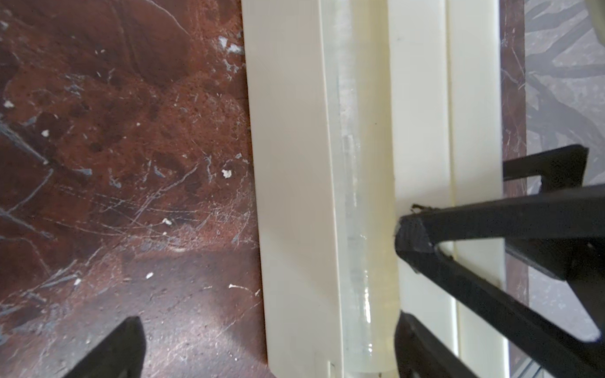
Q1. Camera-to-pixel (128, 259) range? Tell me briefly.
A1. It's 13.6 cm away.

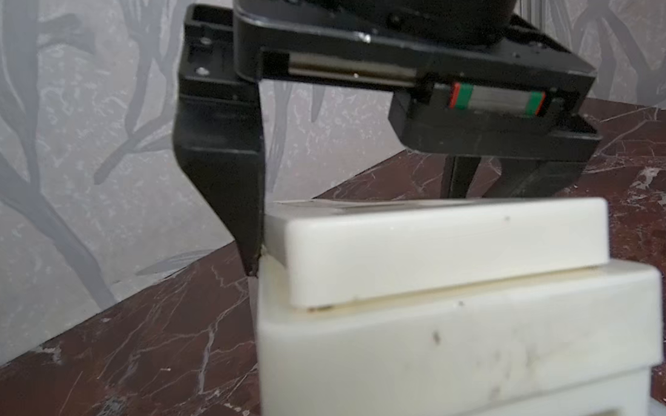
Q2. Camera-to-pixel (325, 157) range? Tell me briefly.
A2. It's 64.8 cm away.

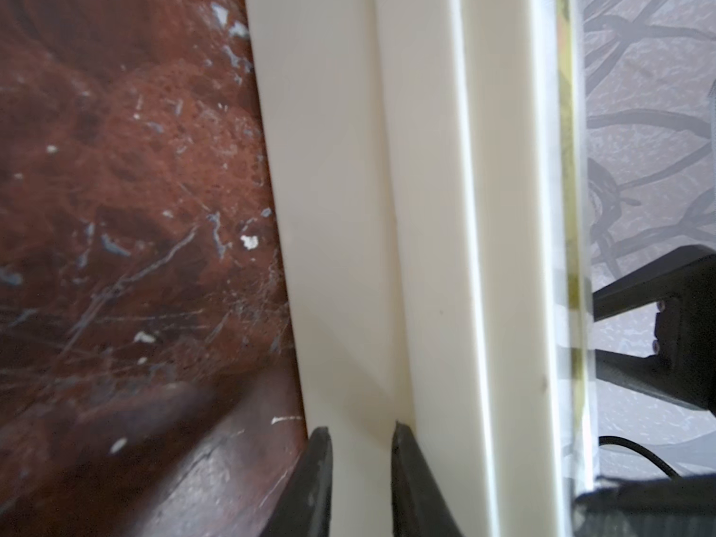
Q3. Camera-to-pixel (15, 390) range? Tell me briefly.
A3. It's 7.1 cm away.

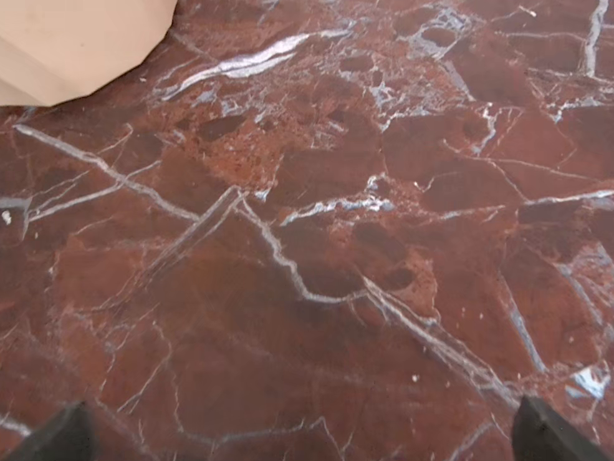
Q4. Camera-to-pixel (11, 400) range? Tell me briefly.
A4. It's 18.3 cm away.

